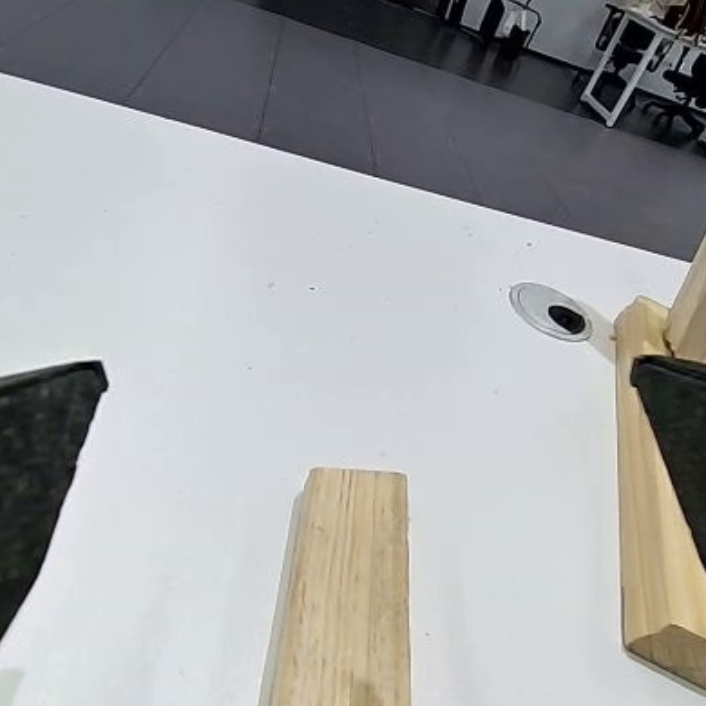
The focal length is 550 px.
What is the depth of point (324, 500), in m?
0.181
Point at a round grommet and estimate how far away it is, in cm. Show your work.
Location: (545, 308)
Edges: (509, 291), (590, 332)
Apparent span = √((590 − 509)² + (332 − 291)²) = 91 px
Real span ≈ 6.2 cm
Depth = focal length × real span / apparent span = 550 × 6.2 / 91 = 37.5 cm
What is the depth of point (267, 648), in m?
0.163
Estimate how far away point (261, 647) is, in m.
0.163
